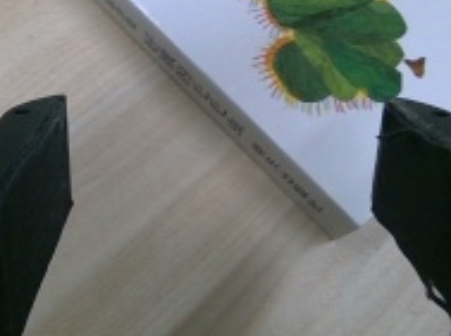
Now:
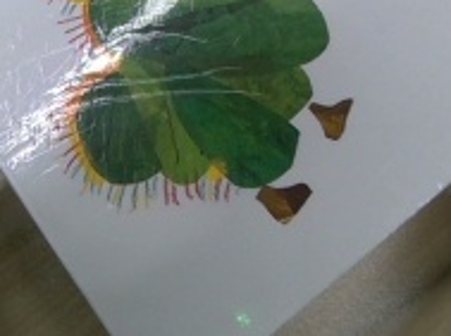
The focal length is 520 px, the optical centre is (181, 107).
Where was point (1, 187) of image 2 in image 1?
[208, 123]
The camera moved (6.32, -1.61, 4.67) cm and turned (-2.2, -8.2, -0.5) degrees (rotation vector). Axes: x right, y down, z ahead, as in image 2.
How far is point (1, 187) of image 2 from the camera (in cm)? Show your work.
In image 1: (208, 123)
Lens distortion: small
Corrected for the turn = (208, 123) rotated by (2.2, 8.2, 0.5) degrees = (284, 104)
Parallax in x = 284 - 1 = 283 px
Pixels from centre = 284 - 181 = 103 px
Depth = (focal length * move right - pixels from centre * move ahead) / parallax = (520 * 6.32 - 103 * 4.67) / 283 = (3286.4 - 481.01) / 283 = 2805.39 / 283 = 9.9 cm
